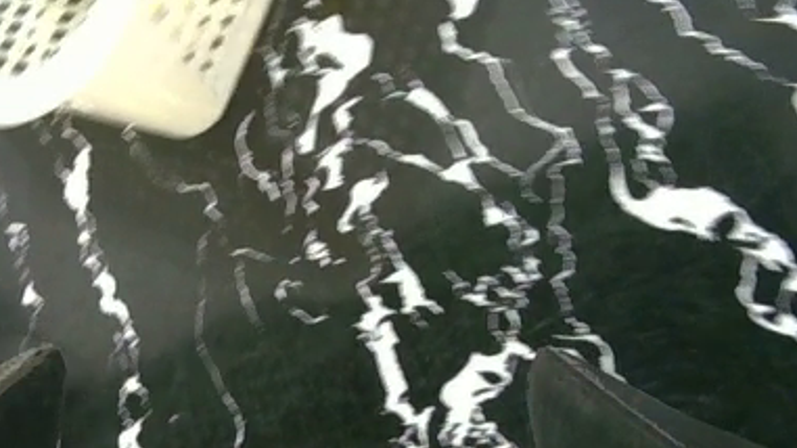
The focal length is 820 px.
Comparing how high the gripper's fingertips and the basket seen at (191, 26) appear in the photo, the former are lower.
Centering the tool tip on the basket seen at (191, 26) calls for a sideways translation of 0.035 metres to the left.
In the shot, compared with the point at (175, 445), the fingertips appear higher.
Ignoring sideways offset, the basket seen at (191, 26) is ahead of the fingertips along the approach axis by 0.159 metres.
